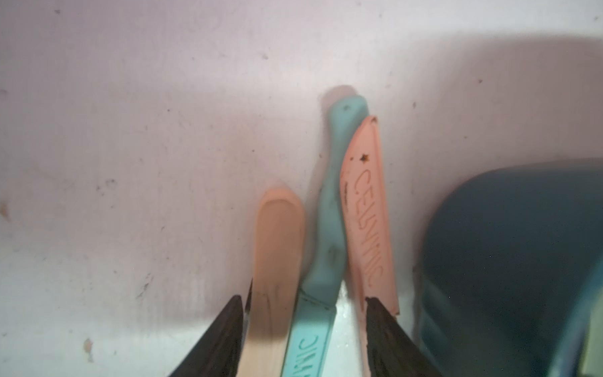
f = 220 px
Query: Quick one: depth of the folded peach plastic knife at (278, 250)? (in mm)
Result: About 98 mm
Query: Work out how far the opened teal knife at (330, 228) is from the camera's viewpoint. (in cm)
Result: About 9.9 cm
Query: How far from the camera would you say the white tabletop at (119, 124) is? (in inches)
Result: About 3.4 in
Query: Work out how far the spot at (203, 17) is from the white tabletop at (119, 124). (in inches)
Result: About 2.0 in
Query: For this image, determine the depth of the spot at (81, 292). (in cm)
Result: About 9.5 cm
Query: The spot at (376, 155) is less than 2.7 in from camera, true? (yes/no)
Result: No
